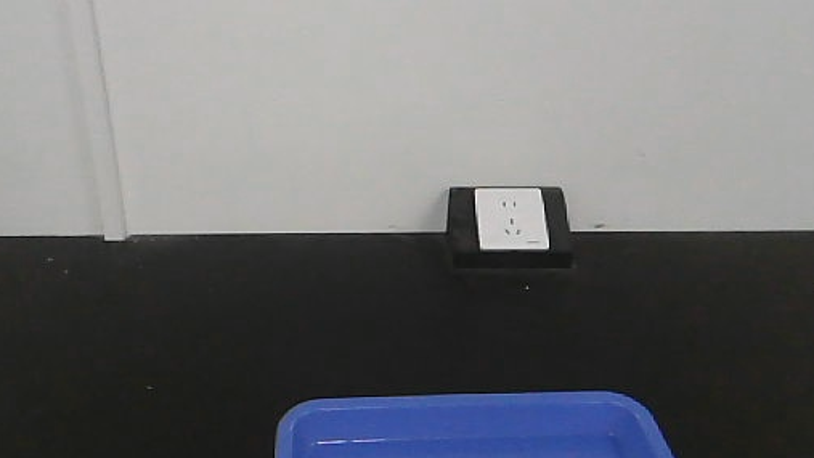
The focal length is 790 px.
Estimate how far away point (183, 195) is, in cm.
101.9
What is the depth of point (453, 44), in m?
0.95
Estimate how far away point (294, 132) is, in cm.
99.6
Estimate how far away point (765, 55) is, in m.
0.96
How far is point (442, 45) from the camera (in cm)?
94.7
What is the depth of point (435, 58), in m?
0.95
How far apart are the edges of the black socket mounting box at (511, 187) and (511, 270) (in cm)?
11.0
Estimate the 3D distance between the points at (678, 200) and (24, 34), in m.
0.85
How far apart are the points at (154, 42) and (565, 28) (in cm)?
48.8
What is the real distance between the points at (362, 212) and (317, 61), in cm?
21.3
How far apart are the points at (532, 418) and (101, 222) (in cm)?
61.6
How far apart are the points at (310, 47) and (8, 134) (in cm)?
40.0
